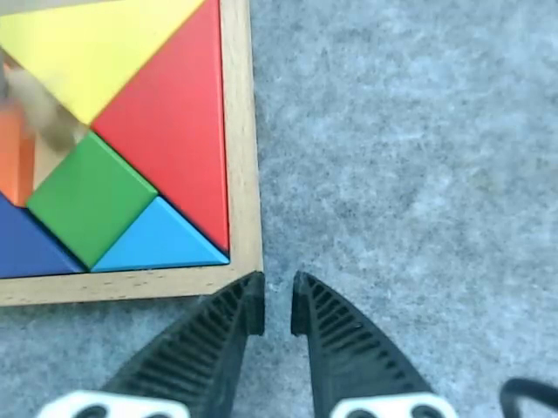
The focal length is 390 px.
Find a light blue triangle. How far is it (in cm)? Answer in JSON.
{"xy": [161, 241], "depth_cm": 13.6}
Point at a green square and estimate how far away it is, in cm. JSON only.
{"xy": [91, 196], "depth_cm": 13.9}
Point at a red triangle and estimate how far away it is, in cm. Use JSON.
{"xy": [170, 131], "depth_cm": 13.9}
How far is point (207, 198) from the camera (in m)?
0.136
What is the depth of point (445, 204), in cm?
13.7
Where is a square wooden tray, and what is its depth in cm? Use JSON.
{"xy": [241, 131], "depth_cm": 13.8}
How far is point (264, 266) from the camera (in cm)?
14.1
